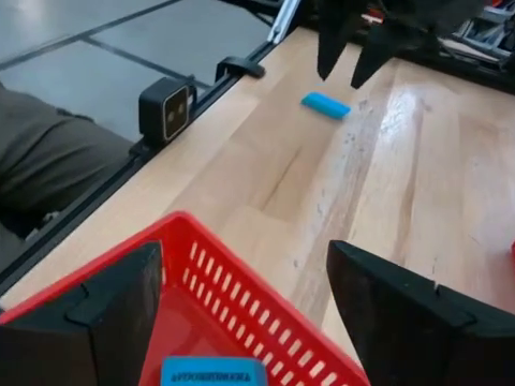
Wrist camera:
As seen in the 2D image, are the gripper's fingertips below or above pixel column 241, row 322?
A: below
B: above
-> B
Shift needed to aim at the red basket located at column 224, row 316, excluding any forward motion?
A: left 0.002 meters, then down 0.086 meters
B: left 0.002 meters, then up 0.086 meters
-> A
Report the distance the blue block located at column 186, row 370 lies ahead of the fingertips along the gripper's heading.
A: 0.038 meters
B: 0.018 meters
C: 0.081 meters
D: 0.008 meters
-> A
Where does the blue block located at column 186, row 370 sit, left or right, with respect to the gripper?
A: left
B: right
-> A
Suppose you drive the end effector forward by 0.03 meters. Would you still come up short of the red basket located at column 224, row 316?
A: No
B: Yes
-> B
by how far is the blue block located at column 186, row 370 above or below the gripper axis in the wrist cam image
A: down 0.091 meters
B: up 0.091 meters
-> A
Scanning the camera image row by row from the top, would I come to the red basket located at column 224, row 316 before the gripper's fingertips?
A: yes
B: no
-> B
